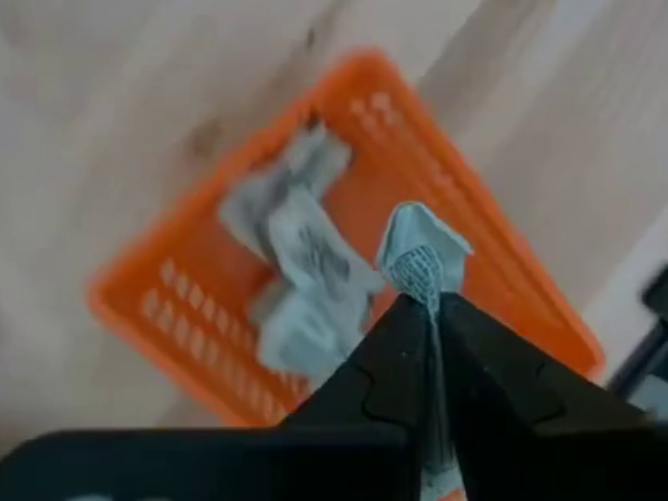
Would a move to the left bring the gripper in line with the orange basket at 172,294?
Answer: yep
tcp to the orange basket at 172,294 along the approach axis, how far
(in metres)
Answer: ~0.06 metres
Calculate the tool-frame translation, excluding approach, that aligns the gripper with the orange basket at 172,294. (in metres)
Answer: left 0.08 metres and down 0.03 metres
